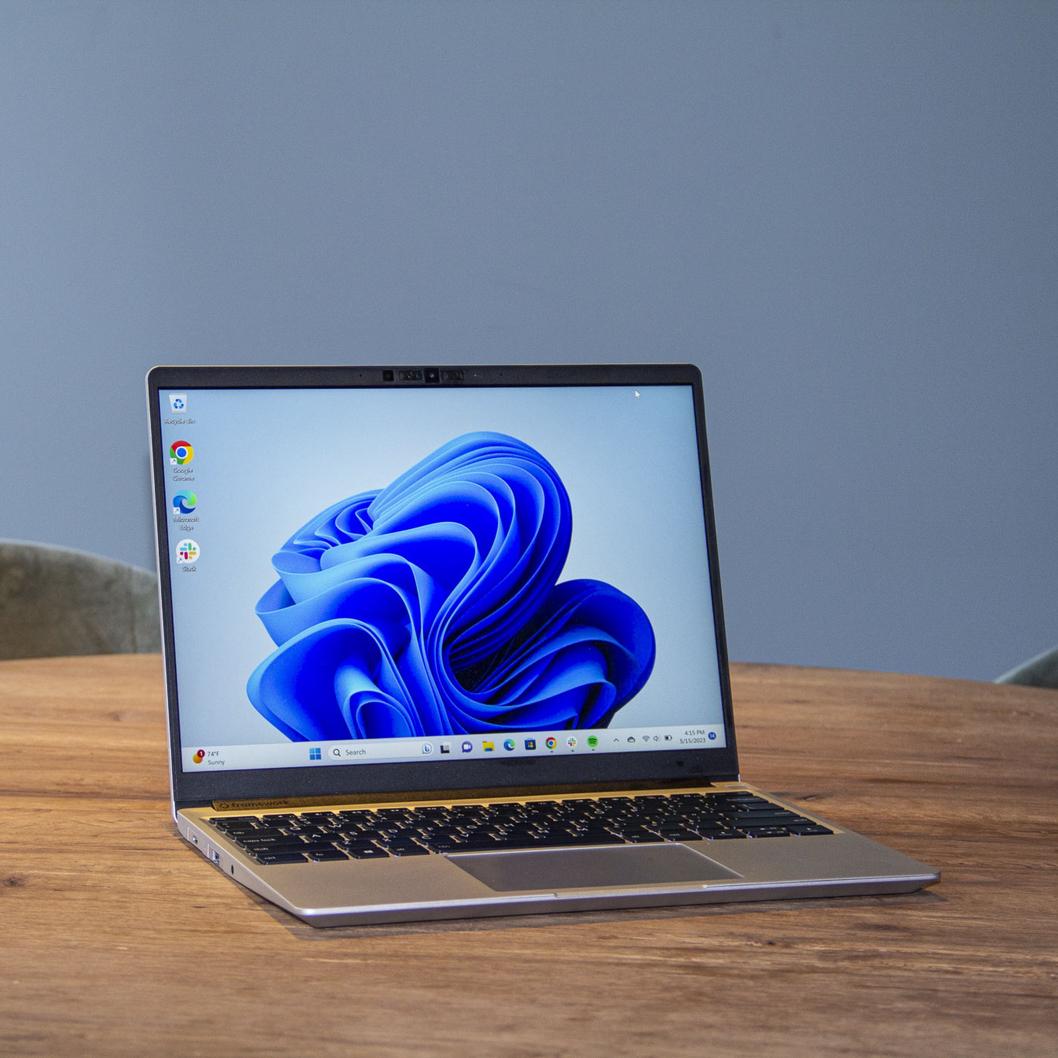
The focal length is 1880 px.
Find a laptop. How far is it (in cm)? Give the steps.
Location: (459, 650)
Endpoints: (152, 448), (914, 888)
Span in the image = sqrt((914 - 152)^2 + (888 - 448)^2) = 880 px
Actual span ≈ 44.2 cm
Distance = focal length * actual span / span in the image = 1880 * 44.2 / 880 = 94.4 cm
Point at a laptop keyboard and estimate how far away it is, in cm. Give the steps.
Location: (509, 825)
Endpoints: (209, 821), (826, 829)
Span in the image = sqrt((826 - 209)^2 + (829 - 821)^2) = 617 px
Actual span ≈ 28.2 cm
Distance = focal length * actual span / span in the image = 1880 * 28.2 / 617 = 85.9 cm
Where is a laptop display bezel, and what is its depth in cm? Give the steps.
Location: (435, 770)
Endpoints: (156, 500), (731, 715)
Span in the image = sqrt((731 - 156)^2 + (715 - 500)^2) = 614 px
Actual span ≈ 31.1 cm
Distance = focal length * actual span / span in the image = 1880 * 31.1 / 614 = 95.2 cm
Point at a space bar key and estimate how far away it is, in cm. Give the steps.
Location: (530, 842)
Endpoints: (433, 847), (621, 838)
Span in the image = sqrt((621 - 433)^2 + (847 - 838)^2) = 188 px
Actual span ≈ 8.4 cm
Distance = focal length * actual span / span in the image = 1880 * 8.4 / 188 = 84.0 cm
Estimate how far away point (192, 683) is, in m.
0.917
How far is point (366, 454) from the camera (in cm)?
97.3
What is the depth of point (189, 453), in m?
0.953
